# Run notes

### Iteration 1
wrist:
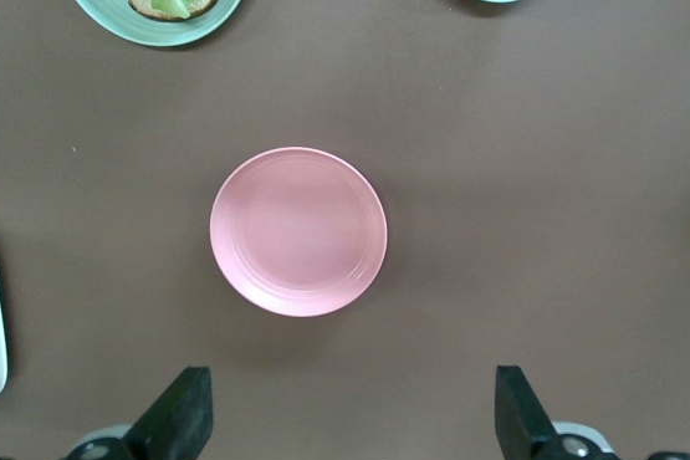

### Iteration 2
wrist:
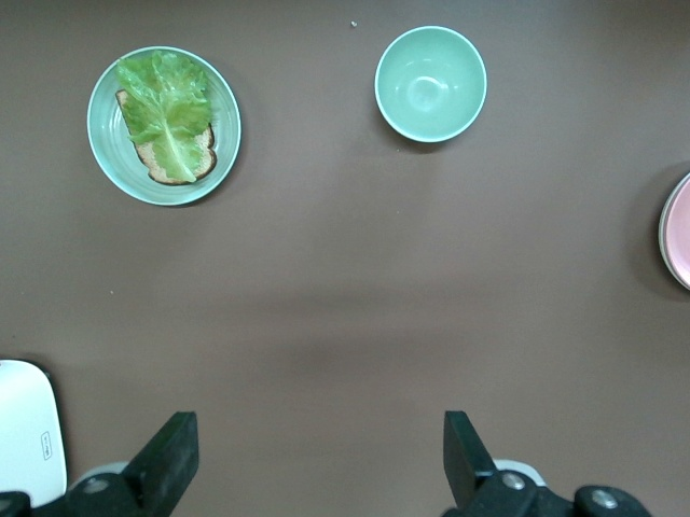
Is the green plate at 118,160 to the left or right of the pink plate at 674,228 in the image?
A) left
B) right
A
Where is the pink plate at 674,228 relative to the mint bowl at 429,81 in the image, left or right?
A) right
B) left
A
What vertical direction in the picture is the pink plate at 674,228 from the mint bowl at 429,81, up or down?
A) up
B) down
B
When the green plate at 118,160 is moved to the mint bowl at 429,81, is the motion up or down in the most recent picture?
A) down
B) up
B
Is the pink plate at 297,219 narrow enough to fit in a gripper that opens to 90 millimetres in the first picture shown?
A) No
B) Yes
A
